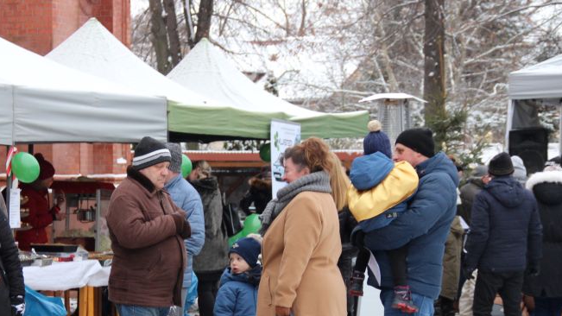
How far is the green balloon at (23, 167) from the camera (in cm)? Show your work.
Endpoints: (25, 151), (25, 183)
Physical span ≈ 29.2 cm
Span in the image = 183 - 151 = 32 px
Focal length ≈ 1160 px
Distance from the camera = focal length · physical span / span in the image = 1160 · 29.2 / 32 = 1058.5 cm
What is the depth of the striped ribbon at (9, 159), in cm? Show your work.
Endpoints: (14, 145), (7, 175)
Physical span ≈ 28.4 cm
Span in the image = √((14 - 7)² + (175 - 145)²) = 31 px
Distance from the camera = focal length · physical span / span in the image = 1160 · 28.4 / 31 = 1062.7 cm
